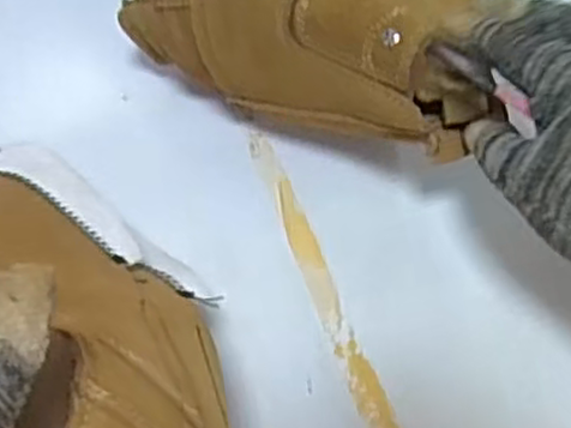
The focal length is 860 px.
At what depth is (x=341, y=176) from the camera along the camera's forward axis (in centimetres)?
47.7

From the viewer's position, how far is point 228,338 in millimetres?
415

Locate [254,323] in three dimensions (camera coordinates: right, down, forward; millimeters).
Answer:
(-15, 53, 421)

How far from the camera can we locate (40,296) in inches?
7.31

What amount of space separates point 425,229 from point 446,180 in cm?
3.6

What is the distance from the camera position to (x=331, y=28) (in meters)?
0.401

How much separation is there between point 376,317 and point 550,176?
0.412 feet

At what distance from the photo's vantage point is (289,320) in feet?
1.394

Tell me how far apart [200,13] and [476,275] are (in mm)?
193

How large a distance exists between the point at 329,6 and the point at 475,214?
0.450 feet

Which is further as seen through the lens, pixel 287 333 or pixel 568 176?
pixel 287 333

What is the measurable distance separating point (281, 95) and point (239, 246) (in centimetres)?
8.2

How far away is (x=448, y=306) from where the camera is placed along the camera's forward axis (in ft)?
1.389

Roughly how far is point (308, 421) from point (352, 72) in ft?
0.531

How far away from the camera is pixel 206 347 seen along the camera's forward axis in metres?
0.327

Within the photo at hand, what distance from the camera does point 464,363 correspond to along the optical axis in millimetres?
407

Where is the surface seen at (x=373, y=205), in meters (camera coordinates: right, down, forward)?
(0.048, -0.005, 0.463)

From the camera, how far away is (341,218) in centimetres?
45.9

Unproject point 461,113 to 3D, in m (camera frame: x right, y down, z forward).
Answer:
(0.083, -0.048, 0.402)
